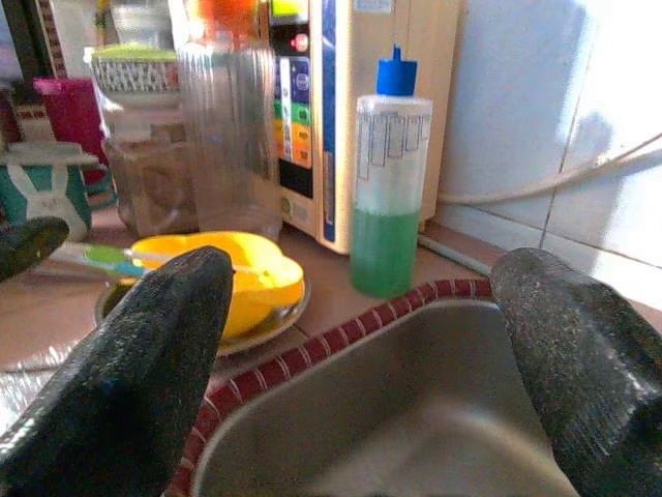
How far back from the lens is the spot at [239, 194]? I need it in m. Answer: The spot at [239, 194] sits about 0.459m away.
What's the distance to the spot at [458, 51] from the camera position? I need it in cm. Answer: Depth: 45.2cm.
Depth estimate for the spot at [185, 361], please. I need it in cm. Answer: Somewhere near 7.1cm.
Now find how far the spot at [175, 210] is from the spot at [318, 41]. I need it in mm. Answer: Close to 237mm.
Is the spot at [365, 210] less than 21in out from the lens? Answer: Yes
